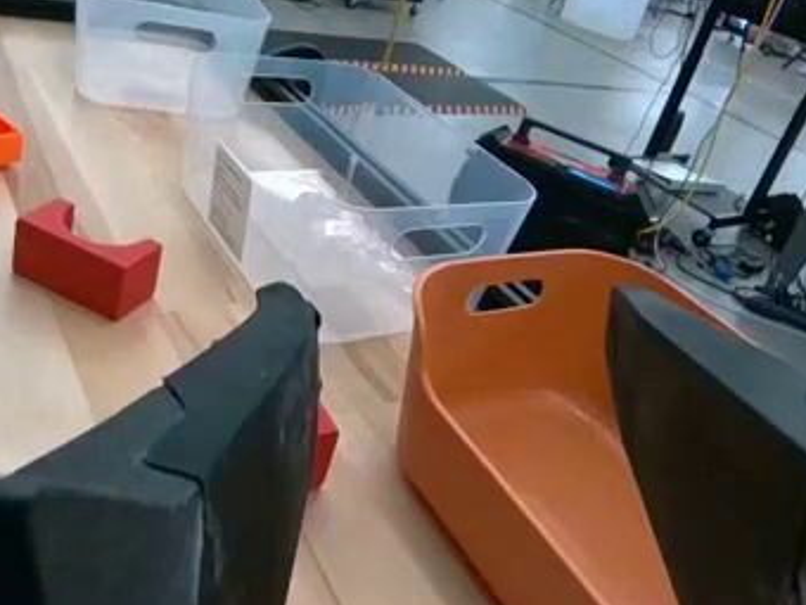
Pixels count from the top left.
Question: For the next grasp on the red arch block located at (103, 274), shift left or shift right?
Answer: Left.

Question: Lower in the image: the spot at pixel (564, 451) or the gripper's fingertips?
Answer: The spot at pixel (564, 451).

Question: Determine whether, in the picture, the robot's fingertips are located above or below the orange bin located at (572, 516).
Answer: Above.

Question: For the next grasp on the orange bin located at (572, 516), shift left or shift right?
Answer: Right.

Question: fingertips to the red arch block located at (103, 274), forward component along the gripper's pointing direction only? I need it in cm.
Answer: 21cm.

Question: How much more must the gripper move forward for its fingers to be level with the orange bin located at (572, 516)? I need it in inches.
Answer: 6in.

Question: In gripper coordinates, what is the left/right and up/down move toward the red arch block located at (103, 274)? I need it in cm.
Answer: 14cm left, 10cm down.

